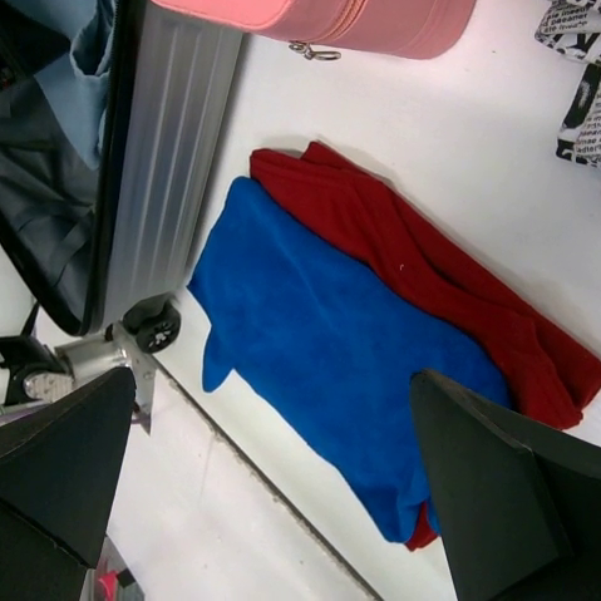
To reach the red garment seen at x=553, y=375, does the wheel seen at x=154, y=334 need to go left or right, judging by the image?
right
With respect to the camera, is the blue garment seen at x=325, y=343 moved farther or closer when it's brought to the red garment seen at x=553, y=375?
closer
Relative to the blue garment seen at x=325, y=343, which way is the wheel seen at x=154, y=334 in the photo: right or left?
left
